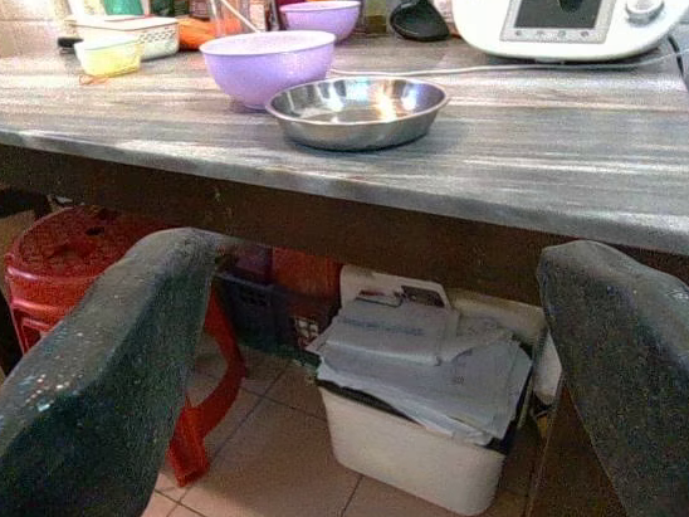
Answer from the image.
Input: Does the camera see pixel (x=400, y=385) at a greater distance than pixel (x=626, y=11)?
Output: yes
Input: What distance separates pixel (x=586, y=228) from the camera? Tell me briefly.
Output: 310 mm from the camera.
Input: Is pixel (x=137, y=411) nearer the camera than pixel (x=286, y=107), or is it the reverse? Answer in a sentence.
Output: That would be pixel (x=137, y=411).
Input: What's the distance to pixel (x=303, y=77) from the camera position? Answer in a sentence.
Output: Its depth is about 501 mm.
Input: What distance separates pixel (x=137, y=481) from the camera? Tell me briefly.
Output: Roughly 70 mm.
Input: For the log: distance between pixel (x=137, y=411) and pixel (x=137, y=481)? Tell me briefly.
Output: Around 10 mm.
